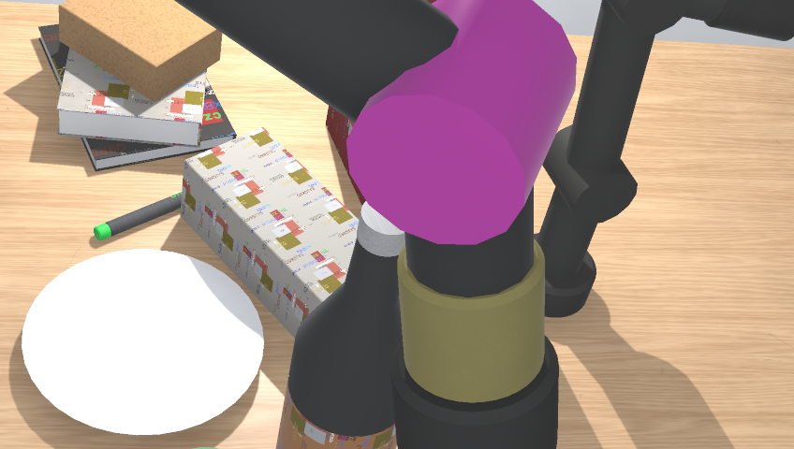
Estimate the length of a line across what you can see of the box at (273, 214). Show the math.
Real size ≈ 9.9 cm
Endpoints: (224, 263), (312, 176)
Size in the image = √((312 - 224)² + (263 - 176)²) = 124 px
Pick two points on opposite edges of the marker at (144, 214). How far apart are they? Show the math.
Real size ≈ 7.9 cm
Endpoints: (94, 235), (181, 199)
Size in the image = √((181 - 94)² + (235 - 199)²) = 94 px
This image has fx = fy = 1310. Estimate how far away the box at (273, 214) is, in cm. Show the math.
Depth = focal length × real size / size in the image = 1310 × 9.9 / 124 = 104.6 cm
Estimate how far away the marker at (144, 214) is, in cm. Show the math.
Depth = focal length × real size / size in the image = 1310 × 7.9 / 94 = 110.1 cm
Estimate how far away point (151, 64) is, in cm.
108.8
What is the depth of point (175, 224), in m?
1.080
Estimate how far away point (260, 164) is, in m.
1.052
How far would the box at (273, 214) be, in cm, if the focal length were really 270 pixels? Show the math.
Depth = focal length × real size / size in the image = 270 × 9.9 / 124 = 21.6 cm
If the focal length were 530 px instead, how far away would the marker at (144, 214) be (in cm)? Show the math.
Depth = focal length × real size / size in the image = 530 × 7.9 / 94 = 44.5 cm
